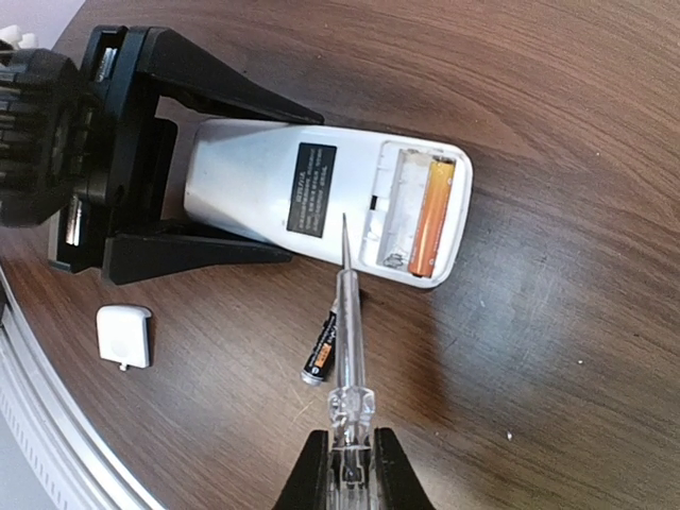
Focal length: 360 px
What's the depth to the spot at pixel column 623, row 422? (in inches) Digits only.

4.4

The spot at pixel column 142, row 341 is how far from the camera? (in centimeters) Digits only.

18.1

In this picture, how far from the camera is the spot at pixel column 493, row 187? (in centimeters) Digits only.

14.7

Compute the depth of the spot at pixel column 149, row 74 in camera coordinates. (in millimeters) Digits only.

105

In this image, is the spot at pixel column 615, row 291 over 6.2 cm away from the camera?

Yes

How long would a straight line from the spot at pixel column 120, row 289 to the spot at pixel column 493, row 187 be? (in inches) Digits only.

8.8

